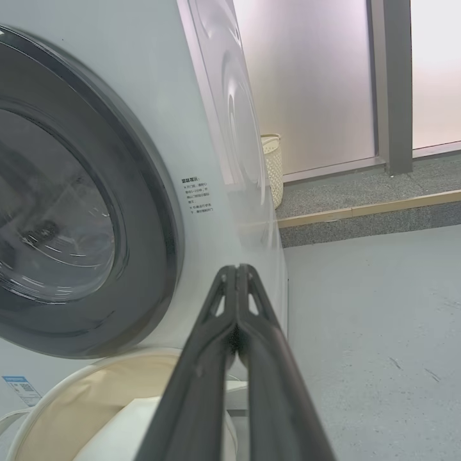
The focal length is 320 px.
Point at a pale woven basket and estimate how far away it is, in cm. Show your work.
Location: (274, 152)
Edge pixels: (270, 134), (276, 206)
Apparent span = √((276 − 270)² + (206 − 134)²) = 72 px
Real span ≈ 25.6 cm
Distance = focal length × real span ÷ apparent span = 320 × 25.6 ÷ 72 = 113.8 cm
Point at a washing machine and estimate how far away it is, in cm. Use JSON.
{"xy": [47, 149], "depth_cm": 41.8}
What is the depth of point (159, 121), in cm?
36.5
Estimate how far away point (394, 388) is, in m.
0.606
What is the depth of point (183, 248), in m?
0.432
